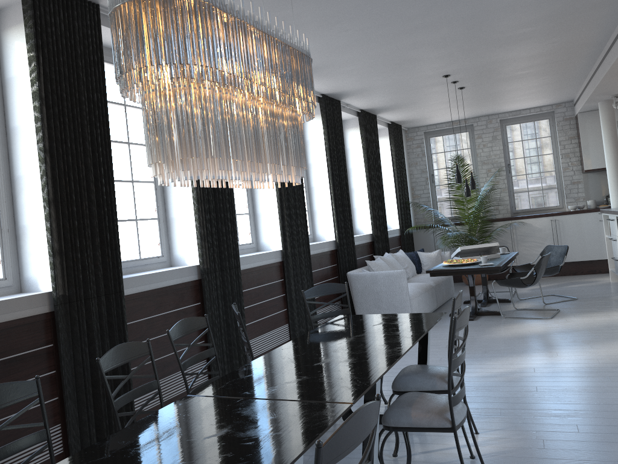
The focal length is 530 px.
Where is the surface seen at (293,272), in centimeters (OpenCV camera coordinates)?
(-18, 73, 638)

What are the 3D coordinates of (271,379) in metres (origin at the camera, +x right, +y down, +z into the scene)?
(-0.19, 0.87, 2.76)

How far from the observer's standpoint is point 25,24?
11.7ft

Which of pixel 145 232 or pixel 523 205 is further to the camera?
pixel 523 205

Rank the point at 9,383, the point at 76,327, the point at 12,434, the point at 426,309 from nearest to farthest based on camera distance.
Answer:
1. the point at 9,383
2. the point at 12,434
3. the point at 76,327
4. the point at 426,309

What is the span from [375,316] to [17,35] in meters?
3.29

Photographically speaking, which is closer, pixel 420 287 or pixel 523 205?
pixel 420 287

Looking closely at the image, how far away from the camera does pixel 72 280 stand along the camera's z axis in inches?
142

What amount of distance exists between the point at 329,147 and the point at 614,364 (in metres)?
4.44

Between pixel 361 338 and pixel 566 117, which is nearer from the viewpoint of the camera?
pixel 361 338

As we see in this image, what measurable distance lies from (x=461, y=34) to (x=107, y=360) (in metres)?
4.78

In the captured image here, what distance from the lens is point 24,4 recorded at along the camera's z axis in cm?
356

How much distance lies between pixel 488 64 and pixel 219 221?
4227mm

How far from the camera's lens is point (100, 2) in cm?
405

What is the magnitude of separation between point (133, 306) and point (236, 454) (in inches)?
101

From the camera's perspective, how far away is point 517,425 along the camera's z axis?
353cm

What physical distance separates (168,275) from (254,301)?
1.35 m

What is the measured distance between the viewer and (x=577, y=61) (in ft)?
24.2

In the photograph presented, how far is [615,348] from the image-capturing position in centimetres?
502

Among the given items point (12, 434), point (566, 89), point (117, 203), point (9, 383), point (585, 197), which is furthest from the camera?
point (585, 197)

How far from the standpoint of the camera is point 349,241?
25.8 feet

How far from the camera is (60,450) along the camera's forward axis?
3.49 meters

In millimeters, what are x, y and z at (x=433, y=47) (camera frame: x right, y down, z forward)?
(1408, -1841, 6044)
